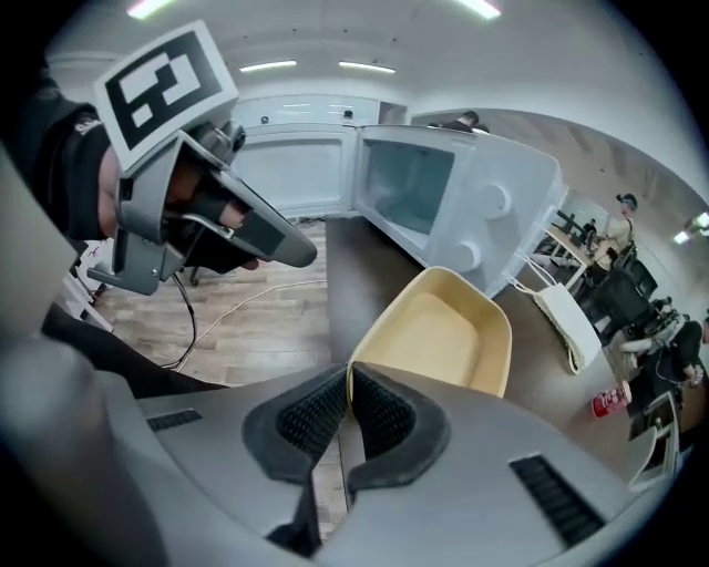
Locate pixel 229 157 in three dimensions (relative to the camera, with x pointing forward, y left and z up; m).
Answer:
(0.100, 0.101, 0.101)

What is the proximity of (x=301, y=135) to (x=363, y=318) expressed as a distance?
1.398 feet

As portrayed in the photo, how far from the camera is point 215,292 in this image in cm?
111.3

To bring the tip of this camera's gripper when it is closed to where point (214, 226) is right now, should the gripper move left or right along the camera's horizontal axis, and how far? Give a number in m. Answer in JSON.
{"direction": "left", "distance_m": 0.082}

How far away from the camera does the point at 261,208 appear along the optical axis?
9.4 cm

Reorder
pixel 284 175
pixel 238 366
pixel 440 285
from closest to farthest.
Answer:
1. pixel 440 285
2. pixel 284 175
3. pixel 238 366

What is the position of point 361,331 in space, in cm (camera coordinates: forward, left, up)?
(22.7, -1.2, -7.1)

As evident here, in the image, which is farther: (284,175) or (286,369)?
(286,369)

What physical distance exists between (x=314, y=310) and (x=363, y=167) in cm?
91.3

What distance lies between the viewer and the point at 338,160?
15.12 inches

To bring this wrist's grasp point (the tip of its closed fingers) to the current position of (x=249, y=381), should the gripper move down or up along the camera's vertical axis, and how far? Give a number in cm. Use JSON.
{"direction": "down", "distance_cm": 49.1}

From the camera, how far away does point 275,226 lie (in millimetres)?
106

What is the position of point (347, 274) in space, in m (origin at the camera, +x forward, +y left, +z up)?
(0.313, 0.011, 0.013)

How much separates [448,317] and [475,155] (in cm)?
19.1

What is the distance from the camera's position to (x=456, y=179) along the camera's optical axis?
0.200 metres

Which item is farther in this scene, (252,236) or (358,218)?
(358,218)

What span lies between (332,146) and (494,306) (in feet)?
1.538

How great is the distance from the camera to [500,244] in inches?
5.93

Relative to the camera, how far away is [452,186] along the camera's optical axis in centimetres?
21.1

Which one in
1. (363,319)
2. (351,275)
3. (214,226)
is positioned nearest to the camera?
(214,226)

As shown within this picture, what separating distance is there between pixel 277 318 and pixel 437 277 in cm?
107.4

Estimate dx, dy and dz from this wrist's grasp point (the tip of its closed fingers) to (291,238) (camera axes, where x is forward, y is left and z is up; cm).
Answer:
(1.5, 4.0, 8.5)

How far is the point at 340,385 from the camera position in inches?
3.78

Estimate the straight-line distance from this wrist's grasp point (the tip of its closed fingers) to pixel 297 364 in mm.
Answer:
894

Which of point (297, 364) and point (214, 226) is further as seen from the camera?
point (297, 364)

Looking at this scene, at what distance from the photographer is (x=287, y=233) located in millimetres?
116

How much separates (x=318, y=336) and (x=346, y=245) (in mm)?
750
